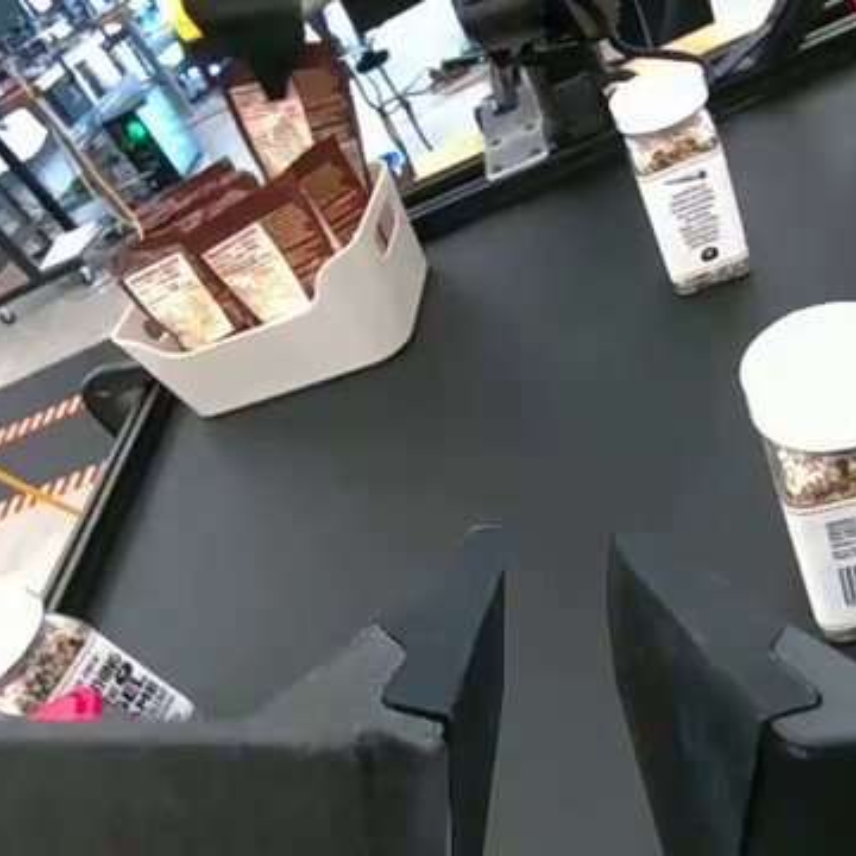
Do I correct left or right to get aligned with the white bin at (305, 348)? Confirmed: left.
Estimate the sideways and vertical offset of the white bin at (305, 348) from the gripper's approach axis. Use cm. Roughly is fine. Shift 13 cm left and 6 cm down.
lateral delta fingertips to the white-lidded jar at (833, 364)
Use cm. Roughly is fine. Just about 8 cm right.
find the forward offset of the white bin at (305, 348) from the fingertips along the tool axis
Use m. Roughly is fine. Approx. 0.39 m.
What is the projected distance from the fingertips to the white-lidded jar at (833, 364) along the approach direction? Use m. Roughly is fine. Looks like 0.09 m.
